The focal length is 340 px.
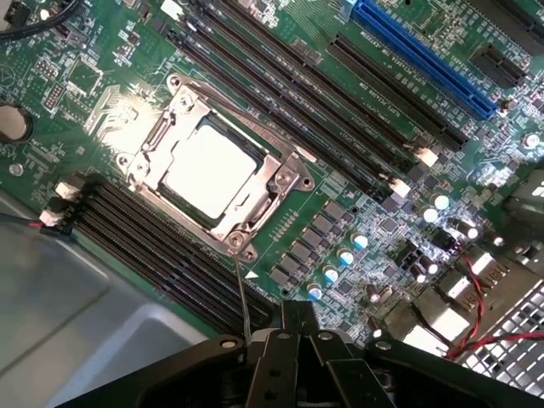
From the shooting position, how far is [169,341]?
0.666 ft

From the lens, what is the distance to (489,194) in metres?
0.19

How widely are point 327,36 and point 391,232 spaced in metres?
0.12

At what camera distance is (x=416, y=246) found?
194 mm

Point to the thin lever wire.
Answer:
[241,284]

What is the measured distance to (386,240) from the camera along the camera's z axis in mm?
196

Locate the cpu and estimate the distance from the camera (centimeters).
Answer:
(208, 167), 18.7 centimeters

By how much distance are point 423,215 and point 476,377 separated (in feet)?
0.37

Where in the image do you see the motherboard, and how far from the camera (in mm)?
[86,76], 190 mm

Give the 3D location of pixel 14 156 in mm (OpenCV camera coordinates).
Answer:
(-158, -31, 203)

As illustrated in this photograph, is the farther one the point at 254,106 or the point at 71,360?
the point at 254,106

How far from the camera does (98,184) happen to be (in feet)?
0.64

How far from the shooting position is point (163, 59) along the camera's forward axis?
7.29 inches

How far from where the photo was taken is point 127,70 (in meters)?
0.19

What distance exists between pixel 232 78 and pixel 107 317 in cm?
14.7

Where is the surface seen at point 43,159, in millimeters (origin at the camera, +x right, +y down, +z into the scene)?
(-139, -30, 202)

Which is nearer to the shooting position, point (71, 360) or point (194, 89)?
point (71, 360)

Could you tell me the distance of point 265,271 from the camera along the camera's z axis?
20.5 centimetres

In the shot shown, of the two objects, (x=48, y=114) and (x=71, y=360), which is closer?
(x=71, y=360)

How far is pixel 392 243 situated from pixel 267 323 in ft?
0.30
